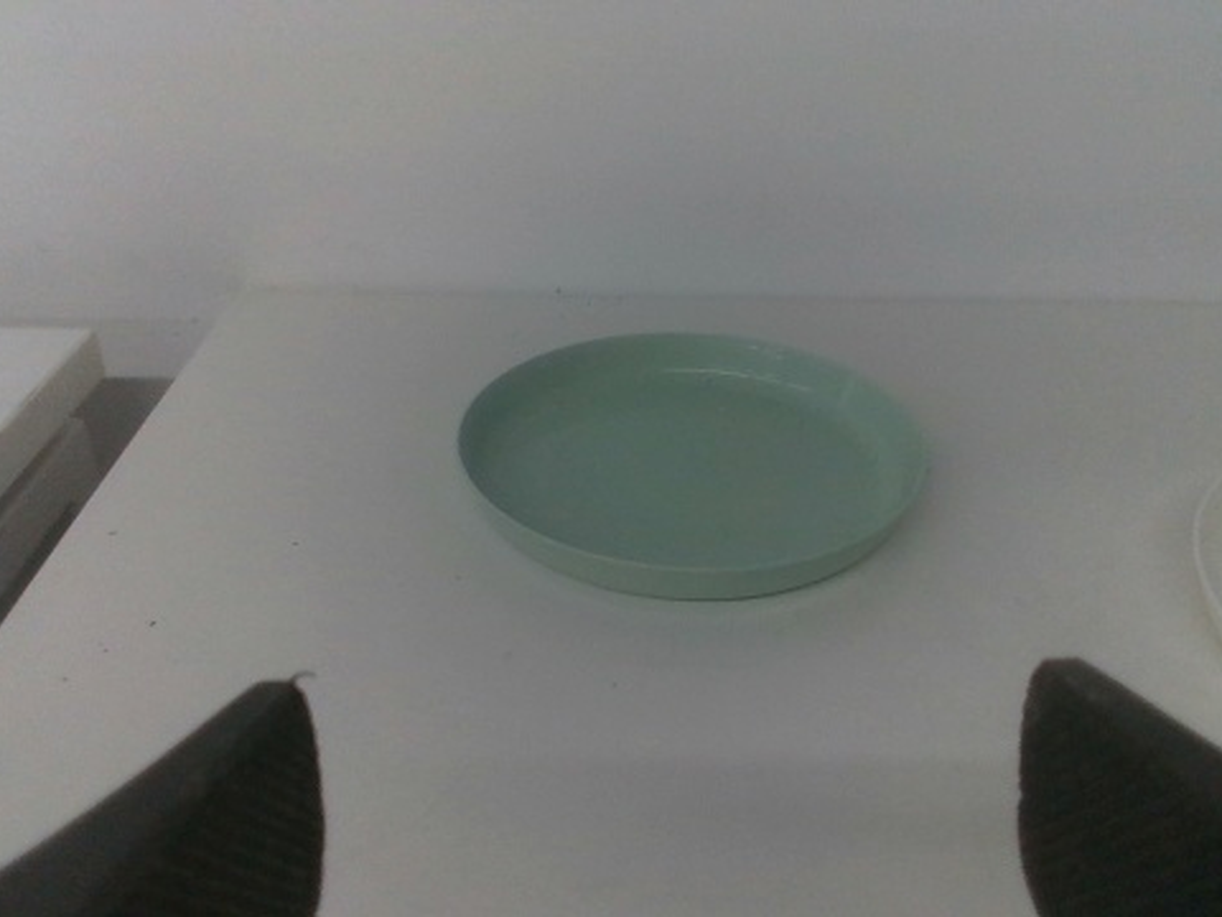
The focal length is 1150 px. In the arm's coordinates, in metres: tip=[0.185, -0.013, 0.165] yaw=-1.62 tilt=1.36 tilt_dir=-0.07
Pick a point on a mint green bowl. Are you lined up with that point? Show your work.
Mint green bowl: at (693, 464)
Where the gripper would land if it went straight down: below the image
Offset right in the image ~ 0.033 m
Offset up in the image ~ 0.316 m
Image right, in the arm's axes = (cos(yaw), sin(yaw)) = (cos(-1.62), sin(-1.62)) = (-0.049, -0.999)
Image up, in the arm's axes = (-sin(yaw), cos(yaw)) = (0.999, -0.049)
Move = offset right * image right + offset up * image up = 0.033 * (-0.049, -0.999) + 0.316 * (0.999, -0.049) = (0.314, -0.048) m
Goal = tip + move = (0.185, -0.013) + (0.314, -0.048) = (0.499, -0.061) m
Length of the move = sqrt(0.314**2 + (-0.048)**2) = 0.318 m
Lined up (within 0.02 m)? 0.318 >= 0.02, so no
